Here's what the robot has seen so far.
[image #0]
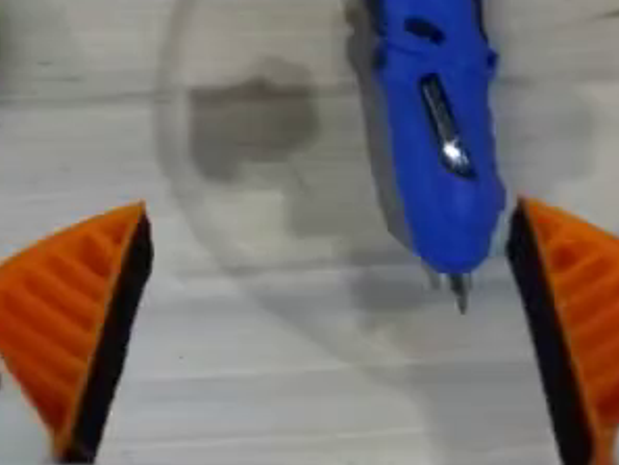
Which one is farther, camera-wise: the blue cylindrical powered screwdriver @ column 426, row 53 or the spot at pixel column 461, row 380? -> the spot at pixel column 461, row 380
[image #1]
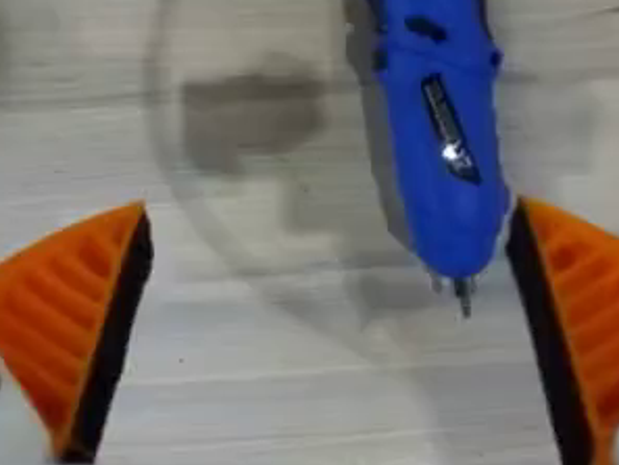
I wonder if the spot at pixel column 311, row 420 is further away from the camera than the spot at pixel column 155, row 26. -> yes
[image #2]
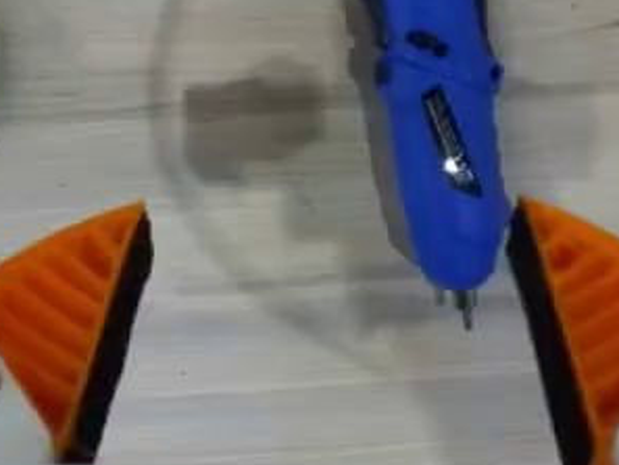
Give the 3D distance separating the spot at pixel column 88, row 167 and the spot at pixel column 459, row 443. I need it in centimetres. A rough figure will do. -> 24 centimeters
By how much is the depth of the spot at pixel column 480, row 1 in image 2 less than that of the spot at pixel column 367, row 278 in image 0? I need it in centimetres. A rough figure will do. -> 8 centimeters
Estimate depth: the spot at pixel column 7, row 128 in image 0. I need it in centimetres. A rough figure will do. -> 36 centimeters
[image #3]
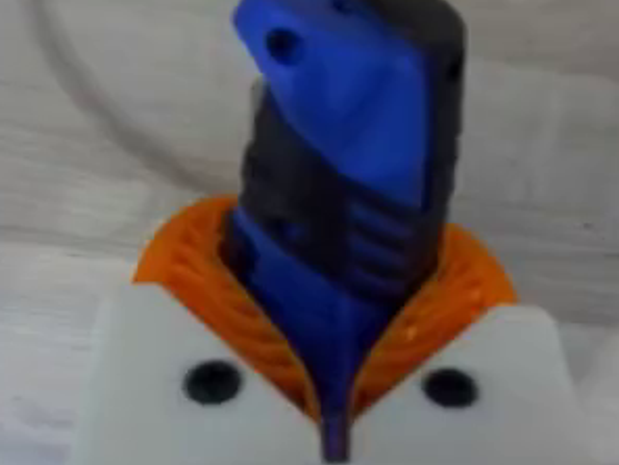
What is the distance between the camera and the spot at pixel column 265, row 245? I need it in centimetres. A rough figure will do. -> 18 centimeters
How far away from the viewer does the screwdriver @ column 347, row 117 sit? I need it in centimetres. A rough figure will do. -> 16 centimeters
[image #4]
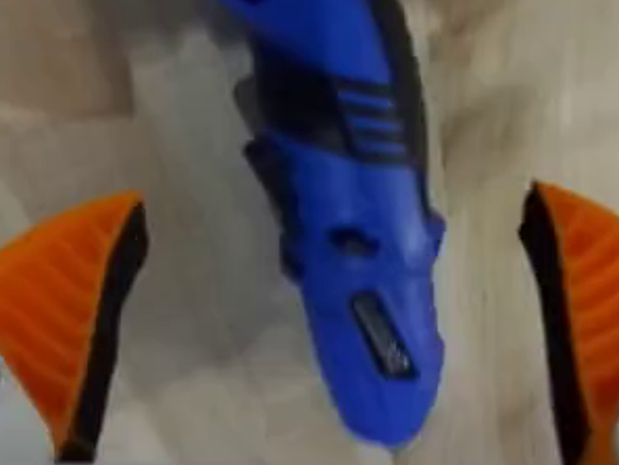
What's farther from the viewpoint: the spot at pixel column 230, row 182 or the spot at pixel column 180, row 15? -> the spot at pixel column 230, row 182
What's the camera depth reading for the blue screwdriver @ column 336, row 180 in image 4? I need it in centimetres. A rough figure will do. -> 22 centimeters
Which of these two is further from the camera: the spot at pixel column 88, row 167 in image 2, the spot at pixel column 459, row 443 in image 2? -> the spot at pixel column 459, row 443 in image 2
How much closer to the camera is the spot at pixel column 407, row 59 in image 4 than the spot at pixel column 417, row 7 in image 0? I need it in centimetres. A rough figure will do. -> 10 centimeters
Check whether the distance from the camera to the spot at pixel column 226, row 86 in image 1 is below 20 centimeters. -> no
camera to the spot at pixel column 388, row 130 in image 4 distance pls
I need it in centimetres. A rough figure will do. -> 21 centimeters
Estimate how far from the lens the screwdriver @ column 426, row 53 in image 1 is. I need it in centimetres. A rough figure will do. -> 31 centimeters
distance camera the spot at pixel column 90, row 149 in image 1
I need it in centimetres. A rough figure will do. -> 36 centimeters
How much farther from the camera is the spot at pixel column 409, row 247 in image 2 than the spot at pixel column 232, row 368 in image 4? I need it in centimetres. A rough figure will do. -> 7 centimeters
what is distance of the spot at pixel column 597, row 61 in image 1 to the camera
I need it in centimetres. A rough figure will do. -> 35 centimeters
